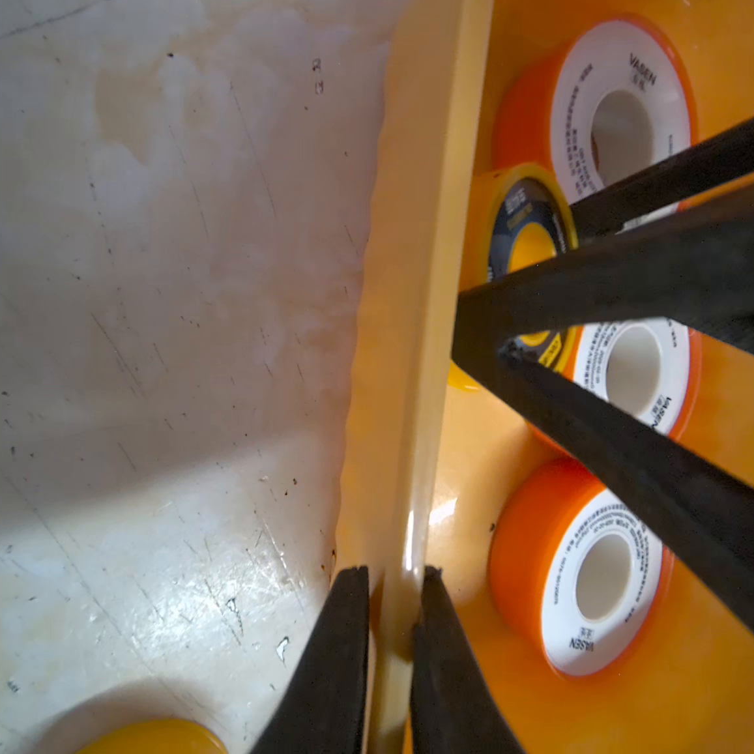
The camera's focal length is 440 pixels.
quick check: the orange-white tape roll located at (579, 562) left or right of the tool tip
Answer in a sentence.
Relative to the end effector, the orange-white tape roll located at (579, 562) falls on the right.
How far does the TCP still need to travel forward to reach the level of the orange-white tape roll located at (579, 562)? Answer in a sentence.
Projected onto the approach axis, the distance from the fingertips to the orange-white tape roll located at (579, 562) comes to 1.6in.
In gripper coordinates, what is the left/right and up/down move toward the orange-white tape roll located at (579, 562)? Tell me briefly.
The gripper should go 2.7in to the right and 1.6in down.
